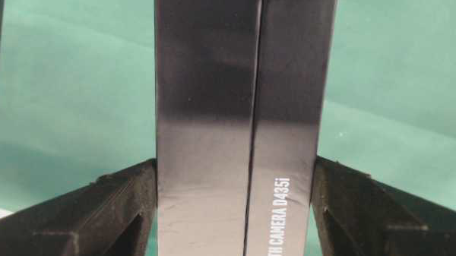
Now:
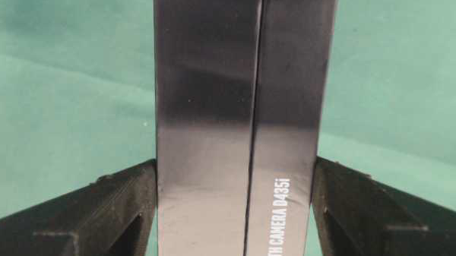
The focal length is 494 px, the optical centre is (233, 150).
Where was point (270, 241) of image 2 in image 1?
moved
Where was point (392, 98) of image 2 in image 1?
[372, 76]
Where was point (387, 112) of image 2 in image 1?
[368, 86]
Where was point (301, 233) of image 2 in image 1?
moved
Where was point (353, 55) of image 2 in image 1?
[345, 45]
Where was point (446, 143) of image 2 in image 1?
[409, 111]
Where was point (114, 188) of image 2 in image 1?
on the gripper
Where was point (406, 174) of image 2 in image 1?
[381, 132]
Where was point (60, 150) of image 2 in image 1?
[140, 102]
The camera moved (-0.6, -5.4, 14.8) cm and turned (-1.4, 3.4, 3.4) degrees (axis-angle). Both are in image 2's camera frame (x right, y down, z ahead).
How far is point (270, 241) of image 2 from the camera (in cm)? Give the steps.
Match in image 1: it moved, so can't triangulate
Depth ≈ 16.2 cm
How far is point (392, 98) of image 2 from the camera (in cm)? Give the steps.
Match in image 1: (372, 76)
Lens distortion: small
Without the rotation = (372, 76) rotated by (1.4, -3.4, -3.4) degrees = (336, 58)
Parallax in x = 336 − 392 = -56 px
Pixels from centre = 336 − 233 = 103 px
Depth = (focal length × move right − pixels from centre × move ahead) ÷ parallax = (494 × (-0.6) − 103 × 14.8) ÷ (-56) = (-296.4 − 1524.4) ÷ (-56) = -1820.8 ÷ (-56) = 32.5 cm
